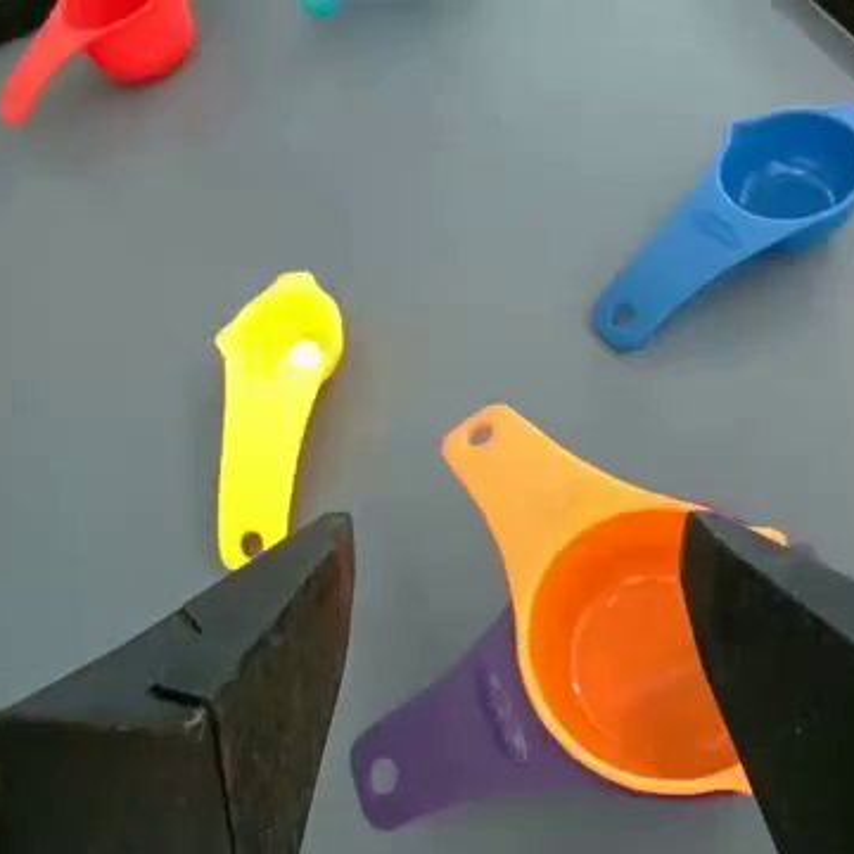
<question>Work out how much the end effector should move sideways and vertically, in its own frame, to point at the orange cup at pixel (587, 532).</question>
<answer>2.6 centimetres to the right, 5.6 centimetres down</answer>
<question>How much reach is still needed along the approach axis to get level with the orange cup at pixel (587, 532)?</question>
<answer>11.2 centimetres</answer>
